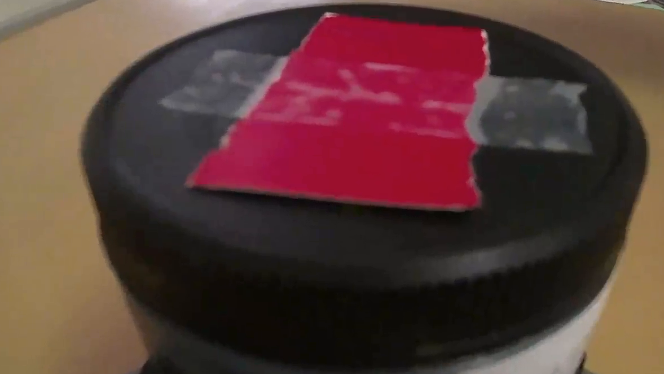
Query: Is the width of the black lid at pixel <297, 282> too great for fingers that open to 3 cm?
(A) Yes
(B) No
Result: A
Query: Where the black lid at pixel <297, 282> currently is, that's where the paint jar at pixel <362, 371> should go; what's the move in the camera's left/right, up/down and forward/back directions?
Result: 0.6 cm left, 1.0 cm up, 0.6 cm back
